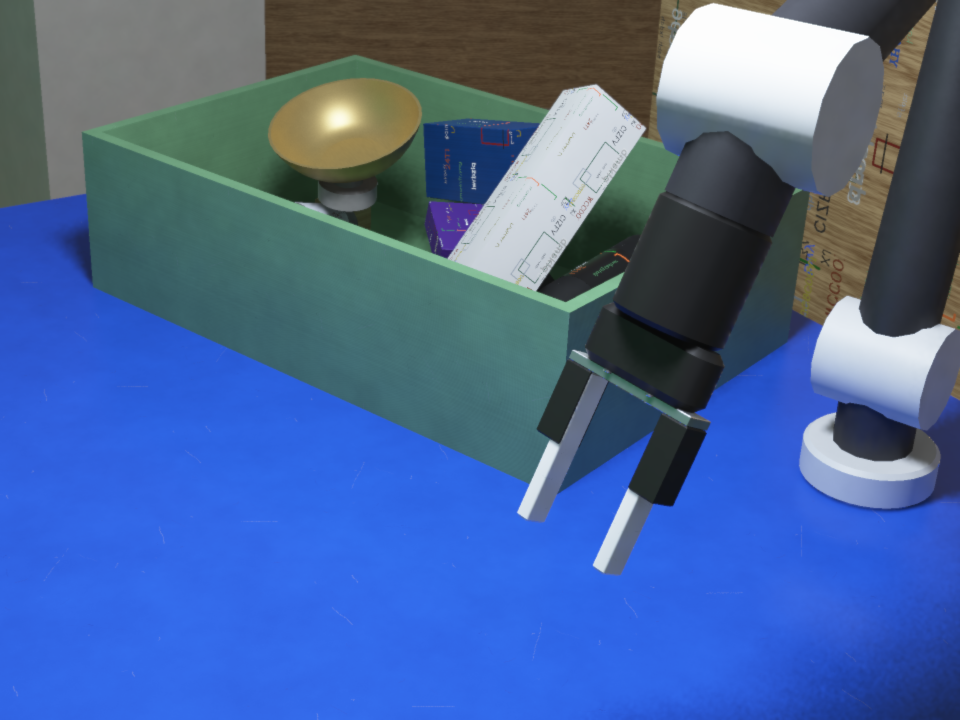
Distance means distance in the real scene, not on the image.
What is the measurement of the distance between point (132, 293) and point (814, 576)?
2.486 ft

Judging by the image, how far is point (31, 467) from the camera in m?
1.315

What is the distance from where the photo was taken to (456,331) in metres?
1.321

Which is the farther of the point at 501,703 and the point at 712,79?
the point at 501,703

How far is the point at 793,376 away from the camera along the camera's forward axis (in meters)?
1.528

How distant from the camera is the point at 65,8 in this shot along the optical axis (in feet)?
9.460

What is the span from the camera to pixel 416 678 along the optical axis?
1.091 metres

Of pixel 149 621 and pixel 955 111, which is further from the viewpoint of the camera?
pixel 955 111

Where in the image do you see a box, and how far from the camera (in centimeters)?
[550, 188], 142.6 centimeters

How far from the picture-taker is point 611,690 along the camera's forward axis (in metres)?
1.089

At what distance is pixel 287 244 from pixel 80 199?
1.745ft

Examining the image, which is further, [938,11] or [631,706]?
[938,11]

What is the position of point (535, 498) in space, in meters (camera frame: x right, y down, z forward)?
(0.033, 0.083, 0.936)

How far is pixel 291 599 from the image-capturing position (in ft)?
3.826

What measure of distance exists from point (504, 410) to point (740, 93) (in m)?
0.521

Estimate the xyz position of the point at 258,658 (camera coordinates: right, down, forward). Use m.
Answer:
(-0.156, 0.210, 1.103)

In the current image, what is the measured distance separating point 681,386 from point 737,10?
0.214m

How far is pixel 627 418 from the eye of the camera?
137.1 cm
